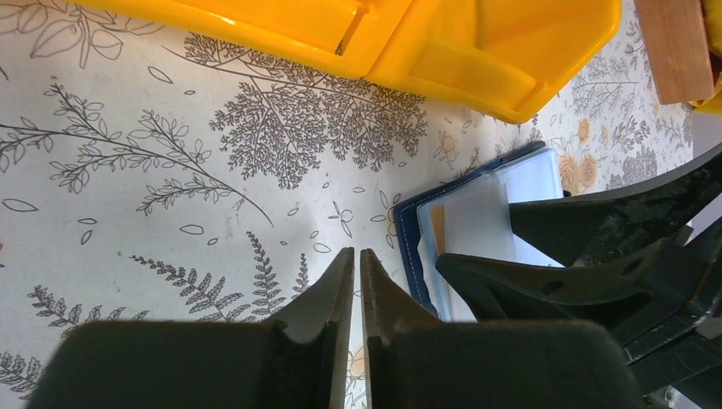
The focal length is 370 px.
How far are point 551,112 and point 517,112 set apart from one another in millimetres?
109

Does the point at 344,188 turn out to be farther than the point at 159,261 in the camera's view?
Yes

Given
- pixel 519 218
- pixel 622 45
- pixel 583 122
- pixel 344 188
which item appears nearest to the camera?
pixel 344 188

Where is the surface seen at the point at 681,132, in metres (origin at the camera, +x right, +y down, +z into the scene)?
(0.437, -0.104, 0.496)

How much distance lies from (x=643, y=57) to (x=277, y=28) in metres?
0.46

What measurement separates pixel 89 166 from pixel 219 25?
6.6 centimetres

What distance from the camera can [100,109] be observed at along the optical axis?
0.414 feet

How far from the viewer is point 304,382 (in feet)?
0.17

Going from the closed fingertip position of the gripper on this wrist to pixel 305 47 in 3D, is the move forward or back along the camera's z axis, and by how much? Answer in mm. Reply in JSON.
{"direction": "back", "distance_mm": 18}

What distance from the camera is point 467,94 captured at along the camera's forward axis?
7.27 inches

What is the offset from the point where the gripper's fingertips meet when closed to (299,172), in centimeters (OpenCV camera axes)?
(-2.8, -3.5, 2.2)

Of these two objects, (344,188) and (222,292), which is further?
(344,188)

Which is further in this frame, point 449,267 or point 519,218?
point 519,218

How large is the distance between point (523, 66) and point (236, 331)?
0.23 metres

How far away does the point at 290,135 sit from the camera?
0.550 ft

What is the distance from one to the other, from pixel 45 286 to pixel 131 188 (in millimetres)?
41

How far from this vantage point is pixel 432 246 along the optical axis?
211 millimetres

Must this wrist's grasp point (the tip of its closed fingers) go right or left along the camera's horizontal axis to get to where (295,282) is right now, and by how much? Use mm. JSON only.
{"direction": "left", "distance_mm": 29}

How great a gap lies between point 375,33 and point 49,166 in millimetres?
120

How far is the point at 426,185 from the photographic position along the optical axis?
21.9 cm

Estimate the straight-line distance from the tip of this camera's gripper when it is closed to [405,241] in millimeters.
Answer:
65

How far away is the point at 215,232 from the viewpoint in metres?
0.15

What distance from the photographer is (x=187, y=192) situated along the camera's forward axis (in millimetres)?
144

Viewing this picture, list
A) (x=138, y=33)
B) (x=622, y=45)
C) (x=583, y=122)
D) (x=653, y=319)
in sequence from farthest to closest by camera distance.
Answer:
1. (x=622, y=45)
2. (x=583, y=122)
3. (x=138, y=33)
4. (x=653, y=319)

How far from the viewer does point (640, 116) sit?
1.342ft

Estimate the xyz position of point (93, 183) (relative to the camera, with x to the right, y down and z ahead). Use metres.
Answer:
(-0.094, -0.009, 0.126)

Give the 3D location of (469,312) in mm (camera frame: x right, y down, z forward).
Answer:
(66, 64, 227)
